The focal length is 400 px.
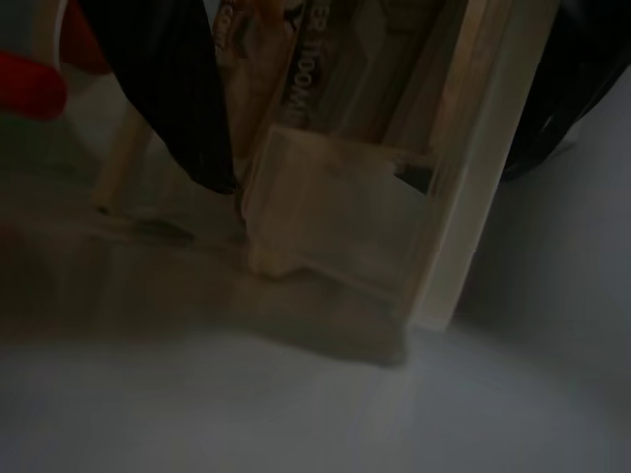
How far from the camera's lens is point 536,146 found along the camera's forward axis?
0.230 feet

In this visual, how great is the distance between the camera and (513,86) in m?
0.073

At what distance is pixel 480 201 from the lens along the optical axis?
7.6 cm

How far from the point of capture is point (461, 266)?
7.5 cm

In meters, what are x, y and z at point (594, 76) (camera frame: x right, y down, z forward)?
(0.045, -0.025, 0.065)

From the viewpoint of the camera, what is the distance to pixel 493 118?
0.239ft

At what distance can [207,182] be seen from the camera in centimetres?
9.0

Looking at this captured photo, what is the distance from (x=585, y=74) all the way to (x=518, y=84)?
1.0 centimetres

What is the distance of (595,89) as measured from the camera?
6.7 cm

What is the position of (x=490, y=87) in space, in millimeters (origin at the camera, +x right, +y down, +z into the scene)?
(32, -26, 72)

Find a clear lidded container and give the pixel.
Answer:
(334, 207)

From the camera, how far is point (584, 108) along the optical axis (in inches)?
2.66
